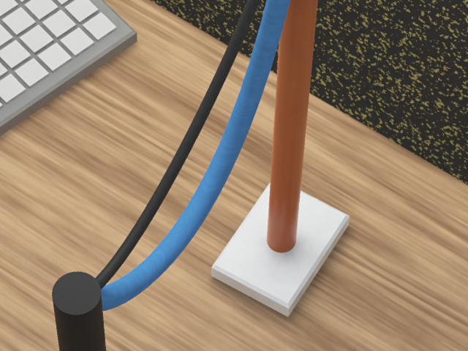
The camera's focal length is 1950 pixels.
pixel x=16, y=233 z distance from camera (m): 1.2
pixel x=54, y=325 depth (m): 1.2
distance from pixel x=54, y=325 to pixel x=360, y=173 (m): 0.2
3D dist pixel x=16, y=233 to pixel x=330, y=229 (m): 0.2
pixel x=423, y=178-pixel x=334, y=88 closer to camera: pixel x=423, y=178
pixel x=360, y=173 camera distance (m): 1.3
